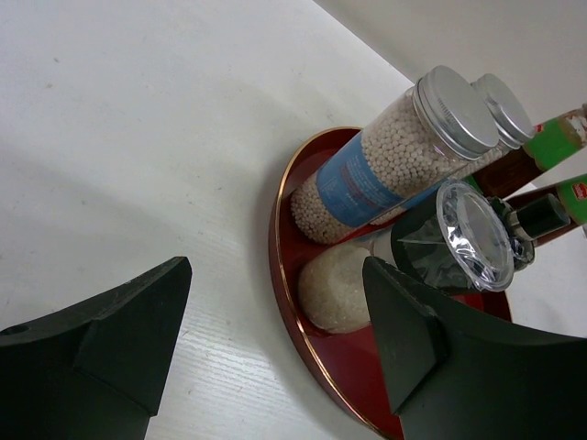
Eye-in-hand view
**Question:** What's the z-distance of the blue label at pixel (367,180) from the camera (cm)? Round it. Say it as you would aloud.
**Answer:** twenty-three centimetres

**Question:** Could you estimate how much farther the spot at pixel (448,36) is from the camera than the spot at pixel (521,243) (cm)? Round it. Say it as you would aloud.
**Answer:** twenty-eight centimetres

**Question:** How far into the scene is the spot at pixel (21,317), counting from the camera (cm)? Round it. Say it as you would aloud.
**Answer:** eighteen centimetres

**Question:** How far off is the spot at pixel (431,335) from whoever took this picture (cm)? Round it. Say it as you would aloud.
**Answer:** eight centimetres

**Question:** the depth at the spot at pixel (203,419) (cm)? Round it. Say it as you would aloud.
**Answer:** twenty centimetres

**Question:** How far from the camera would you say the spot at pixel (458,131) is (cm)? Round it. Say it as you would aloud.
**Answer:** nineteen centimetres

**Question:** Check: the spot at pixel (472,409) nearer than 10 centimetres to camera? Yes or no?
**Answer:** yes

